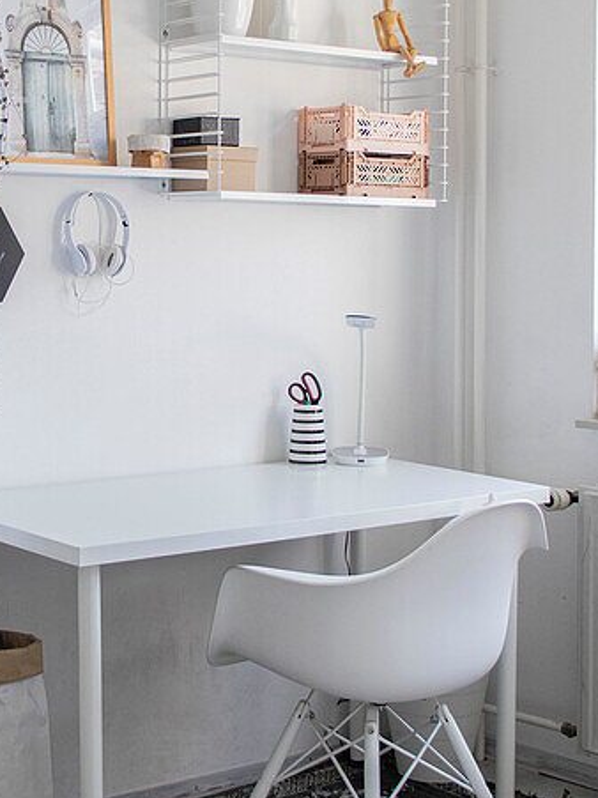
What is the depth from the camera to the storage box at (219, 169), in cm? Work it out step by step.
Opposite edges: (170, 168), (256, 167)
Physical size across the line of sight ≈ 18.4 cm
Apparent size = √((256 - 170)² + (168 - 167)²) = 86 px
Focal length ≈ 1570 px
Depth = focal length × physical size / apparent size = 1570 × 18.4 / 86 = 335.9 cm
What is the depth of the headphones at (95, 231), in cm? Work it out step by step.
Opposite edges: (95, 190), (95, 277)
Physical size across the line of sight ≈ 18.9 cm
Apparent size = 277 - 190 = 87 px
Depth = focal length × physical size / apparent size = 1570 × 18.9 / 87 = 341.1 cm
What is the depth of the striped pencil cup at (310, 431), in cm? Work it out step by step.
Opposite edges: (307, 403), (307, 467)
Physical size across the line of sight ≈ 14.7 cm
Apparent size = 467 - 403 = 64 px
Depth = focal length × physical size / apparent size = 1570 × 14.7 / 64 = 360.6 cm
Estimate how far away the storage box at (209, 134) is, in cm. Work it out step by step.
Opposite edges: (171, 133), (240, 130)
Physical size across the line of sight ≈ 14.9 cm
Apparent size = √((240 - 171)² + (133 - 130)²) = 69 px
Depth = focal length × physical size / apparent size = 1570 × 14.9 / 69 = 339.0 cm
